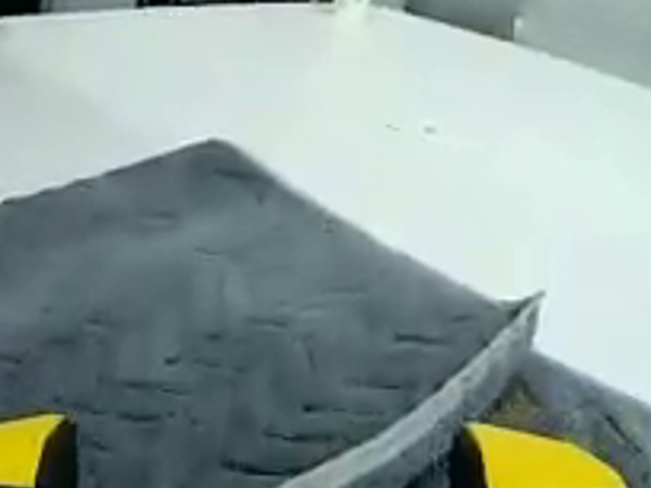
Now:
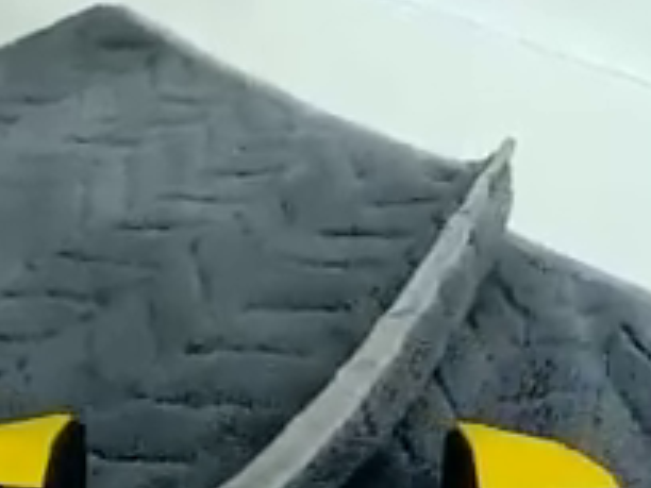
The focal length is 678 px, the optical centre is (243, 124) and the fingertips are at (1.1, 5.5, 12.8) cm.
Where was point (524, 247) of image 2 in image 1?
[542, 359]
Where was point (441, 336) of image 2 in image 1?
[479, 414]
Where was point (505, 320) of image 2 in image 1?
[522, 407]
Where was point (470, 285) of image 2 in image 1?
[500, 382]
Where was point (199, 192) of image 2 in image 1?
[308, 301]
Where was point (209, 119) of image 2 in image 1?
[310, 245]
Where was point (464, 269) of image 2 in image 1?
[497, 372]
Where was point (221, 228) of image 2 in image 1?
[326, 327]
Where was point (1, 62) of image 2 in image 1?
[131, 178]
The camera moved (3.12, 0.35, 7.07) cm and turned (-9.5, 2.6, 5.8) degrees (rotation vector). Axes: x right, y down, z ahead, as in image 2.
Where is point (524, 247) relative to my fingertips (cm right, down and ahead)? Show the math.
In image 1: (542, 359)
Lens distortion: too large to triangulate
Estimated depth ≈ 19.6 cm
Right of the camera ≈ 8.8 cm
Down from the camera ≈ 3.8 cm
From the fingertips = (right, down, depth) - fingertips = (8.8, 3.8, 19.6) - (1.1, 5.5, 12.8) = (7.7, -1.7, 6.8) cm
Would closing now pinch that exact spot? no
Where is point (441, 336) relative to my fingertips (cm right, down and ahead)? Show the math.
In image 1: (479, 414)
Lens distortion: too large to triangulate
Estimated depth ≈ 15.5 cm
Right of the camera ≈ 4.9 cm
Down from the camera ≈ 5.2 cm
From the fingertips = (right, down, depth) - fingertips = (4.9, 5.2, 15.5) - (1.1, 5.5, 12.8) = (3.8, -0.3, 2.7) cm
Would closing now pinch that exact spot? no
